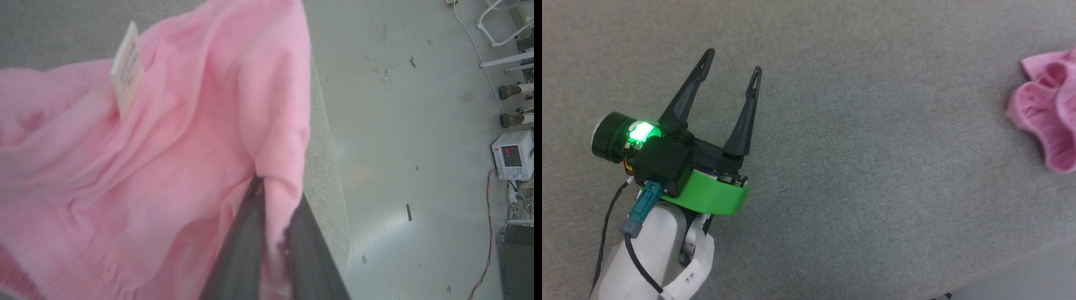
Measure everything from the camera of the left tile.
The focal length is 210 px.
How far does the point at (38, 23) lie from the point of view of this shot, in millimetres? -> 109 mm
